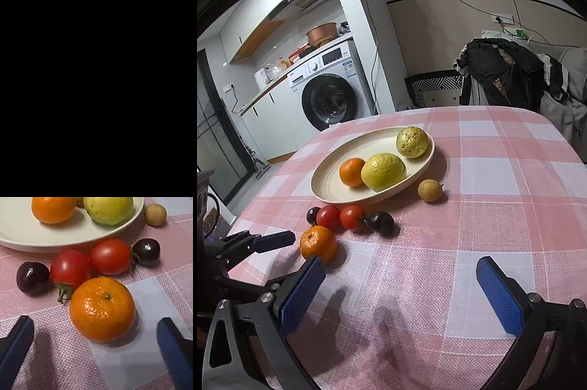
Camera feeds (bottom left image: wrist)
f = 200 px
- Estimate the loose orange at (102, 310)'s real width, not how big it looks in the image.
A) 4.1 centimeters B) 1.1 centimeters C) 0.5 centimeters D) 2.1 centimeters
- A) 4.1 centimeters
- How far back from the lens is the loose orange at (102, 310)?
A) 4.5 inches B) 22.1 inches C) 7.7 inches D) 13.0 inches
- A) 4.5 inches
